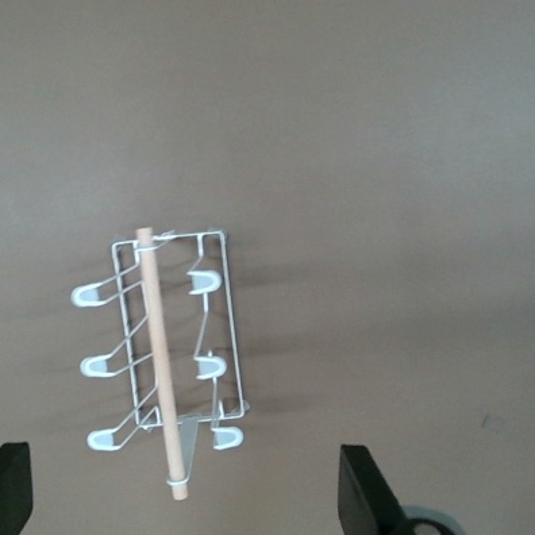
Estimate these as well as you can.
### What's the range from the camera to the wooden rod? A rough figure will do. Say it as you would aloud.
forty-five centimetres

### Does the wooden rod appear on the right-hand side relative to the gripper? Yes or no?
no

